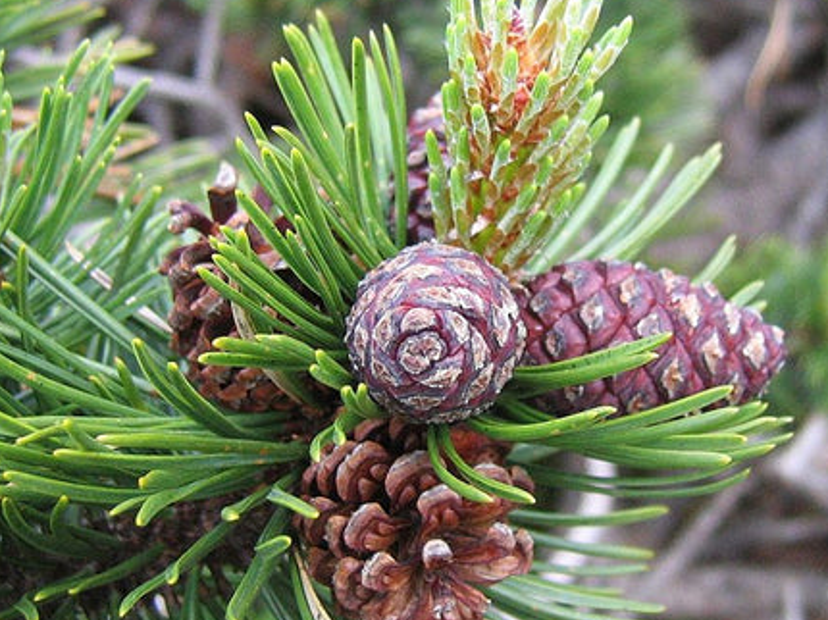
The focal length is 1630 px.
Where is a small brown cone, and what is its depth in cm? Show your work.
Position in the image: (212, 305)
Edges: (222, 170), (233, 409)
Size in pixels = sqrt((233 - 222)**2 + (409 - 170)**2) = 239 px
Real size ~ 3.5 cm
Distance = focal length * real size / size in pixels = 1630 * 3.5 / 239 = 23.9 cm
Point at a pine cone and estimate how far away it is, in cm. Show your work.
Position in the image: (640, 314)
Edges: (522, 314), (782, 359)
Size in pixels = sqrt((782 - 522)**2 + (359 - 314)**2) = 264 px
Real size ~ 3.8 cm
Distance = focal length * real size / size in pixels = 1630 * 3.8 / 264 = 23.5 cm
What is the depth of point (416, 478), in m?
0.232
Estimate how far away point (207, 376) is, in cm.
24.0
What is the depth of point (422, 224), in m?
0.243
